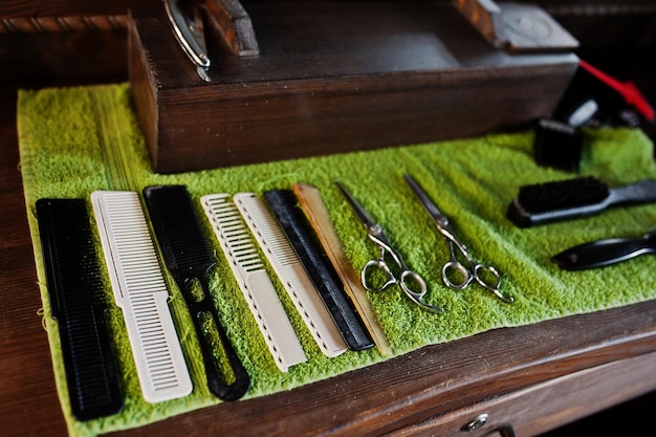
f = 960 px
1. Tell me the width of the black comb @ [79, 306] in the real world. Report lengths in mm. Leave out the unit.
38
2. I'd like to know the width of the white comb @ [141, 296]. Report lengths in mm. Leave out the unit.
38
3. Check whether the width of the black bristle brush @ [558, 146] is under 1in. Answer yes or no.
no
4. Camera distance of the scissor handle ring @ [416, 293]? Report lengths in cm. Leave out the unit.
75.2
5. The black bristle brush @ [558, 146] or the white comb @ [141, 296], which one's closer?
white comb
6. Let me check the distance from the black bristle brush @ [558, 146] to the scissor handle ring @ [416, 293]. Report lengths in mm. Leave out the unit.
271
